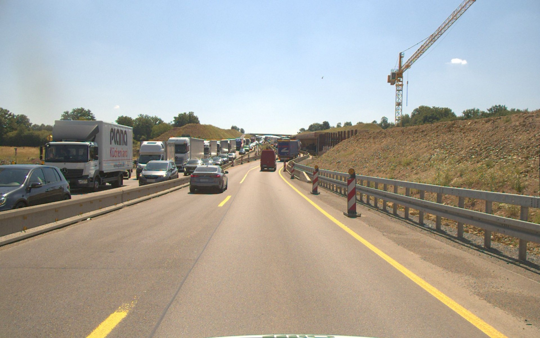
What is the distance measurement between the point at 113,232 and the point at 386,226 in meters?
7.11

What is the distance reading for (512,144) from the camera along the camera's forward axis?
75.2 ft

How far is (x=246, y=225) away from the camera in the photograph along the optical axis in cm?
1206

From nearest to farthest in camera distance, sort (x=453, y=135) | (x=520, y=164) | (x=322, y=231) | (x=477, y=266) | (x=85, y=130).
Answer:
1. (x=477, y=266)
2. (x=322, y=231)
3. (x=520, y=164)
4. (x=85, y=130)
5. (x=453, y=135)

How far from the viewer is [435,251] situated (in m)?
8.82

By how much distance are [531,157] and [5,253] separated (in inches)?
795

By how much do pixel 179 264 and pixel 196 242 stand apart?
190cm

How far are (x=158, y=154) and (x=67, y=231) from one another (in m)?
29.1

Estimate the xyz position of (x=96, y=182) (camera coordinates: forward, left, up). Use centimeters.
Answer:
(2395, 937, -82)

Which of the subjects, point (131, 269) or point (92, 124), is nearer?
point (131, 269)

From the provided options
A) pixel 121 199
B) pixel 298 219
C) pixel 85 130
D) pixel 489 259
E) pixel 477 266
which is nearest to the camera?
pixel 477 266

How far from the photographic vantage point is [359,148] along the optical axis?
176ft

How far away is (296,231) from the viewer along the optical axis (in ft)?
36.2

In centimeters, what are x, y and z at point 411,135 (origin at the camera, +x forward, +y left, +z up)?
(4222, -1270, 277)

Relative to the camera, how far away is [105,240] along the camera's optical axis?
9.28 meters

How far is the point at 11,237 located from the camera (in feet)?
28.6

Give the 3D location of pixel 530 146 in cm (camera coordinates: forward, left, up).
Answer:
(2111, -1189, 86)

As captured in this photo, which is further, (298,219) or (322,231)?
(298,219)

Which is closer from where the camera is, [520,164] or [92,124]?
[520,164]

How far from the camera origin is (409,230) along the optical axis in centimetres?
1171

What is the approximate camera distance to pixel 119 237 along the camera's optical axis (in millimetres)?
9788

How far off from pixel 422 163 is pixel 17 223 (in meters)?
26.1

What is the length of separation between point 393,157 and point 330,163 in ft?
55.8
